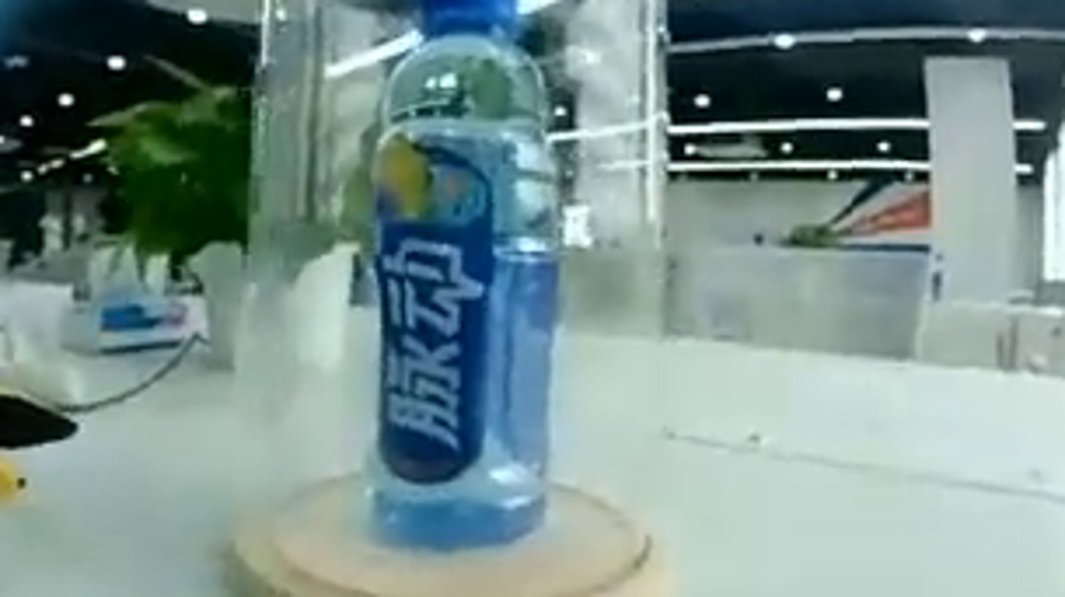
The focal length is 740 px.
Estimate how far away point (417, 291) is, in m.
0.248
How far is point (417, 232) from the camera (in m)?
0.245
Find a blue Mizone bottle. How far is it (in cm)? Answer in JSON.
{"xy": [462, 155], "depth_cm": 23.7}
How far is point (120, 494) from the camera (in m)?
0.343
